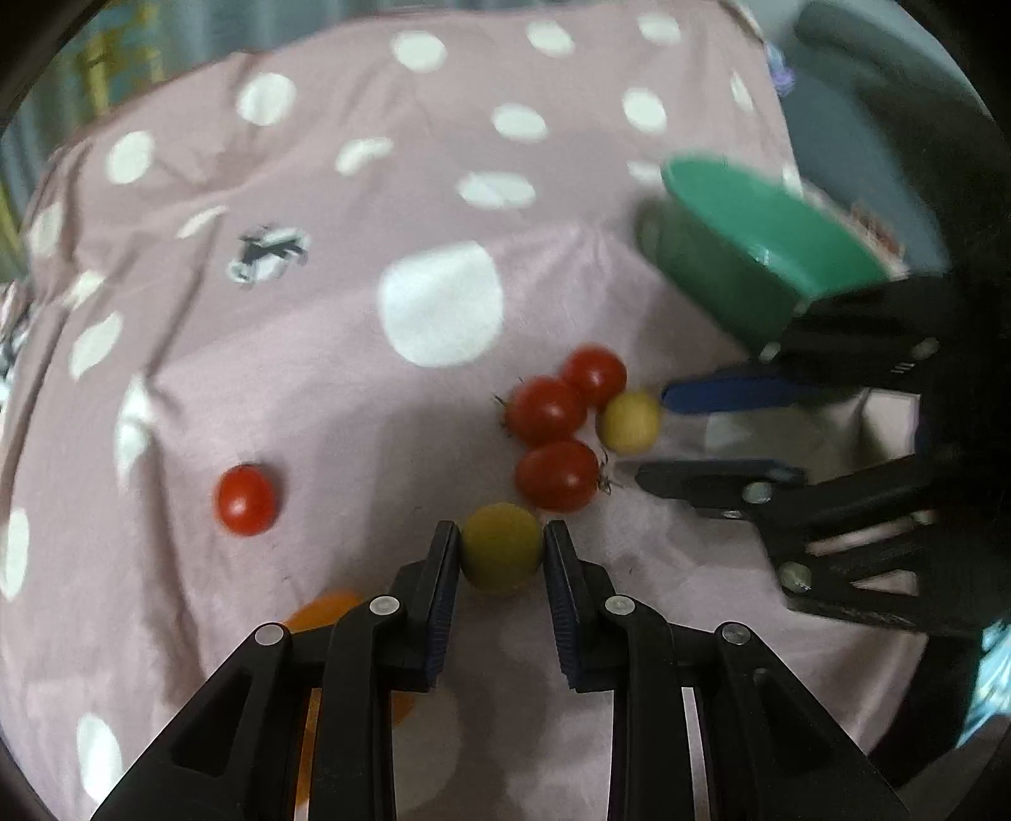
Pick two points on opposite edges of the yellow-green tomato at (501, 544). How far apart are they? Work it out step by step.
Real span ≈ 2.7 cm
Opposite edges: (501, 502), (503, 592)
Span in the image = sqrt((503 - 501)^2 + (592 - 502)^2) = 90 px
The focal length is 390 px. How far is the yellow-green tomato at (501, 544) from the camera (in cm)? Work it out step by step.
Depth = focal length * real span / span in the image = 390 * 2.7 / 90 = 11.7 cm
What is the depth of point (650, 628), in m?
0.068
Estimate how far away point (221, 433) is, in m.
0.148
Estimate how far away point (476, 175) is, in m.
0.306
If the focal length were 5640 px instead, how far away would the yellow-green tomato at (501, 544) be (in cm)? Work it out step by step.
Depth = focal length * real span / span in the image = 5640 * 2.7 / 90 = 169.2 cm
